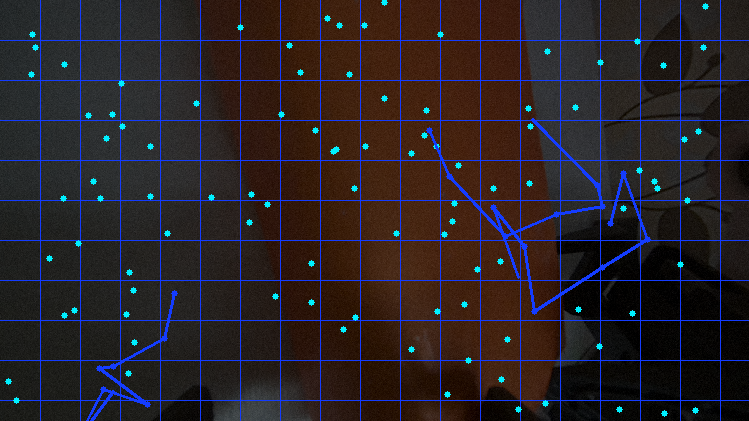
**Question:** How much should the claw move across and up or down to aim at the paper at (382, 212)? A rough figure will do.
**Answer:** Aiming the tool tip at the paper at (382, 212) without moving forward requires 10 mm right and 61 mm up.

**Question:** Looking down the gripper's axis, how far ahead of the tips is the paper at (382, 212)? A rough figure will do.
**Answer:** Along where the gripper points, the separation between its tips and the paper at (382, 212) is 11 mm.

